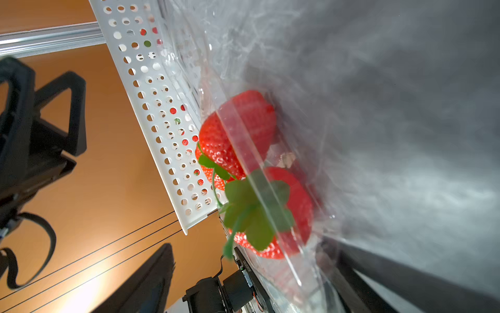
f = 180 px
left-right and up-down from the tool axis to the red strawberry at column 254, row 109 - right 0.004 metres, up 0.067 metres
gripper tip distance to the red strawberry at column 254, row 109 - 0.072 metres
